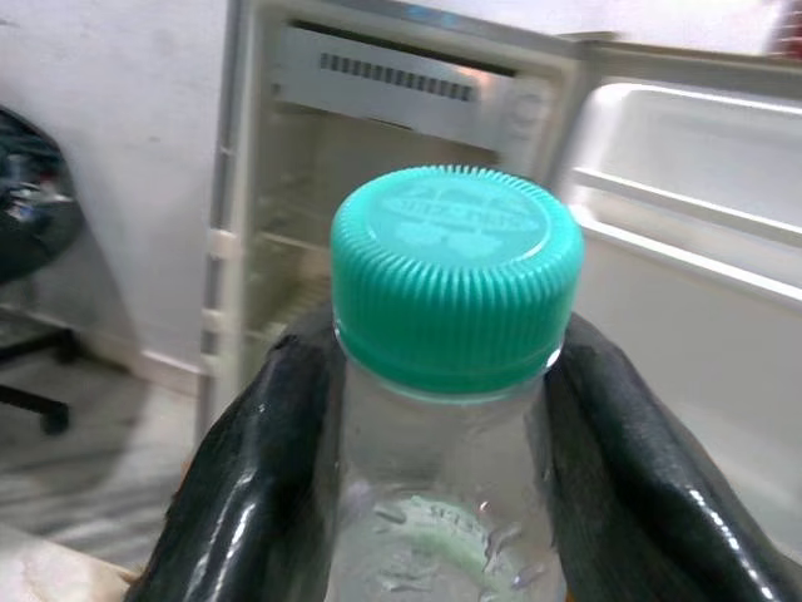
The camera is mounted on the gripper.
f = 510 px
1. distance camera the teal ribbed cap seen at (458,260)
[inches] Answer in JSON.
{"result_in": 2.4}
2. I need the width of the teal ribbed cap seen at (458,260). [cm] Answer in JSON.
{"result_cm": 3.2}
